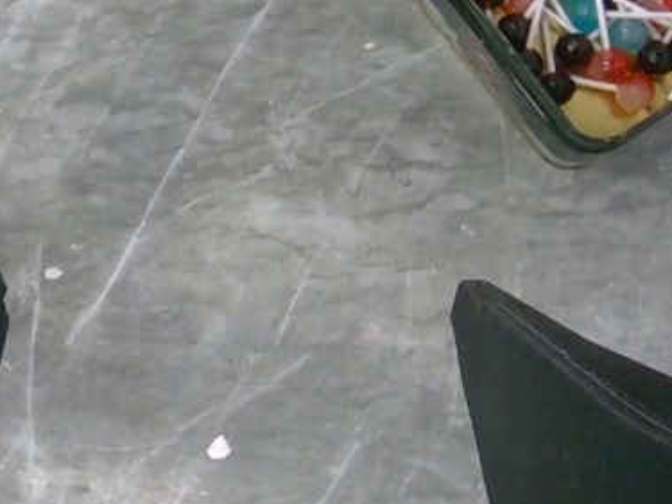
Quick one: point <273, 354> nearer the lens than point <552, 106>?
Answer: no
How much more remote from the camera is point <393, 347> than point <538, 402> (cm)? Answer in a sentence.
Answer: Seen from the camera, point <393, 347> lies further off than point <538, 402> by about 22 cm.
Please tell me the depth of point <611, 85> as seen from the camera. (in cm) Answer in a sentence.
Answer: Point <611, 85> lies at roughly 31 cm from the camera.
